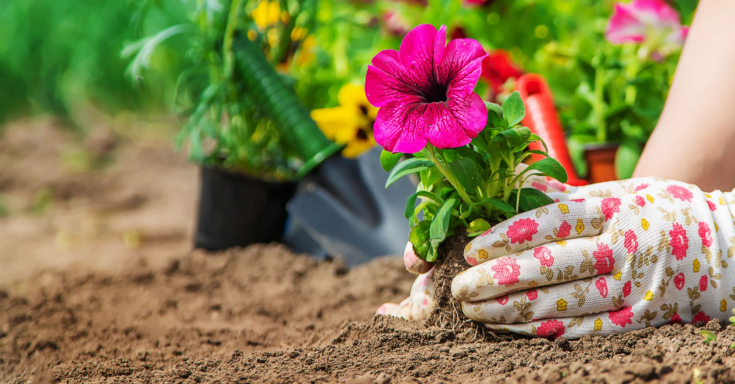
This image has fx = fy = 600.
Q1. I need to know which is nearer the camera, the clump of soil at (444, 282) or the black plastic plant pot at (240, 210).
A1. The clump of soil is closer to the camera.

Q2. What's the depth to the orange plastic handle at (545, 122)?
A2. 0.408m.

Q3. Estimate the distance between the camera and the point at (217, 221).
A3. The point at (217, 221) sits about 0.501m away.

Q4. Say the depth of the point at (732, 245).
A4. The depth is 0.269m.

Q5. What's the depth of the point at (704, 141) in this frame?
A5. 0.300m, roughly.

Q6. Looking at this photo, what's the depth of the point at (348, 212)?
A6. The point at (348, 212) sits about 0.487m away.

